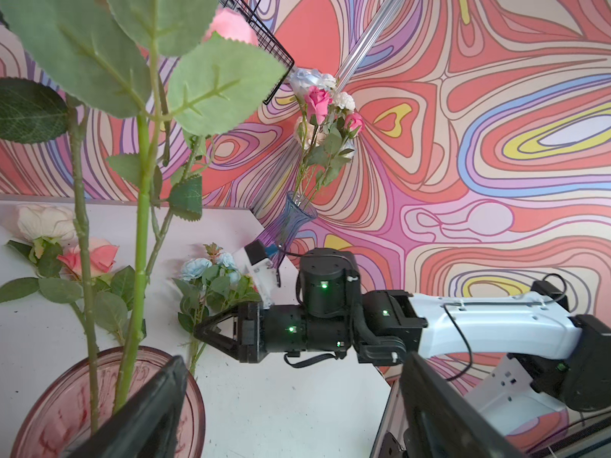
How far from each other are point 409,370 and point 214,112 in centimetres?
12.7

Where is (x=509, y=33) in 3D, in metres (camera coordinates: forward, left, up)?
(0.648, -0.500, 0.449)

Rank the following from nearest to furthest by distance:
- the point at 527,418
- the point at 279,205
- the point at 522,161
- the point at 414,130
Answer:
the point at 527,418
the point at 522,161
the point at 414,130
the point at 279,205

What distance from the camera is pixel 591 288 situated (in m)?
0.60

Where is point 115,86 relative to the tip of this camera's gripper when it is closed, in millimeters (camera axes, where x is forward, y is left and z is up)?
(4, 71, 104)

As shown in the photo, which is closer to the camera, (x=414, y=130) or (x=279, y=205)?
(x=414, y=130)

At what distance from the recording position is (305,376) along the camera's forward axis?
0.57m

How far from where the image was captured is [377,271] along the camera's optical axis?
2.674ft

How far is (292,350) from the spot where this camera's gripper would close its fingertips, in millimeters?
252

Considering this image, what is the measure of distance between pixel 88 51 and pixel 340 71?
0.88 m

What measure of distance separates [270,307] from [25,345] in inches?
12.08

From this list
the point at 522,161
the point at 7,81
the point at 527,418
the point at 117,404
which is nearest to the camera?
the point at 7,81

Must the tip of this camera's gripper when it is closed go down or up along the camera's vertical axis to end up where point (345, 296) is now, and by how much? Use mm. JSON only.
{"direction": "down", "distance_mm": 24}

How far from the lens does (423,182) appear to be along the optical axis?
74.7 cm

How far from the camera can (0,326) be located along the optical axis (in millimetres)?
299

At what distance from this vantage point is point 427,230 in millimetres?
745

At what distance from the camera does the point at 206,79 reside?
11.0cm

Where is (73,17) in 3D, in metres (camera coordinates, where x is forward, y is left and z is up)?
(0.087, 0.084, 0.072)

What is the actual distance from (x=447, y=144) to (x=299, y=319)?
25.25 inches

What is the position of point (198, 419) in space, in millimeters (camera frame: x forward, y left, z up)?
(182, 77, -128)

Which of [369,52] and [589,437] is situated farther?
[369,52]

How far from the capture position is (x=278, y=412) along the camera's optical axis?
46.4cm

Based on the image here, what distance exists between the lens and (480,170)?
0.69 meters

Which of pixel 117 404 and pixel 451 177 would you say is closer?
pixel 117 404

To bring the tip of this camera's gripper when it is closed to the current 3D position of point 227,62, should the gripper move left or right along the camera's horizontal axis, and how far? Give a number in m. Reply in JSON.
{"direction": "left", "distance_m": 0.029}

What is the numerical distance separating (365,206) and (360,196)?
0.114 ft

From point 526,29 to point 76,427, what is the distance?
99.8 centimetres
